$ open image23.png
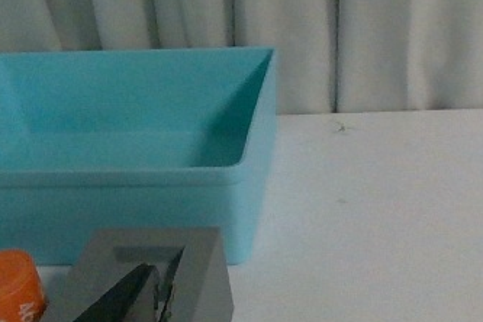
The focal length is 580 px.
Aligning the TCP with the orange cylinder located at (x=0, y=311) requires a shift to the left.
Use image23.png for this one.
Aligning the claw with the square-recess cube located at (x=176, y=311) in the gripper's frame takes 0.094 metres to the left and 0.184 metres down.
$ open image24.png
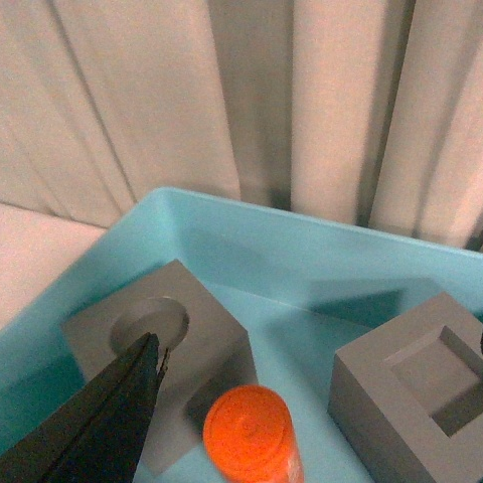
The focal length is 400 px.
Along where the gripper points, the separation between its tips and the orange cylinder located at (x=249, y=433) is 0.054 metres.
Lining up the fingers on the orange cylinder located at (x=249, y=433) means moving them 0.020 metres to the left and 0.117 metres down.
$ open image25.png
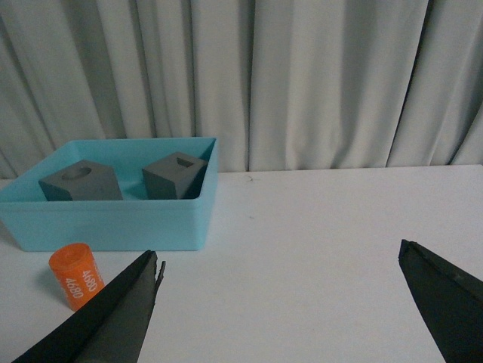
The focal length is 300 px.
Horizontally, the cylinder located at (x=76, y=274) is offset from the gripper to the left.
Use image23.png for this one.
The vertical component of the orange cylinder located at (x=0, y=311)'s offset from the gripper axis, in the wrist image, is 0.200 metres down.
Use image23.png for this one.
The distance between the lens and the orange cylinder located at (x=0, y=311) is 0.355 metres.
